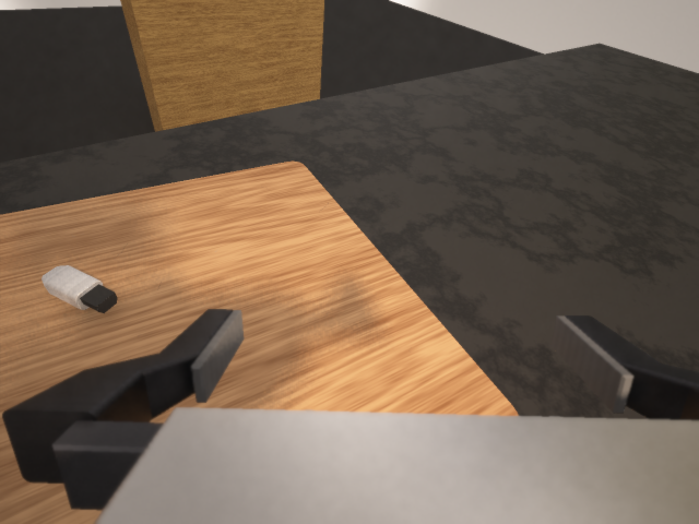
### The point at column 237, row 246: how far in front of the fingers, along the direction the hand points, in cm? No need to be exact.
18 centimetres

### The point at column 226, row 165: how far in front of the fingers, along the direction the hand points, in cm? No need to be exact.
29 centimetres

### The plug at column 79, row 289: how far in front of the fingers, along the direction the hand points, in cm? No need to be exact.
11 centimetres

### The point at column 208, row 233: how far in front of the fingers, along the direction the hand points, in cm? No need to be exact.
19 centimetres

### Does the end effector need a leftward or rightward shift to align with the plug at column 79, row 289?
Left

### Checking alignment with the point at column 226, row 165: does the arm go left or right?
Left

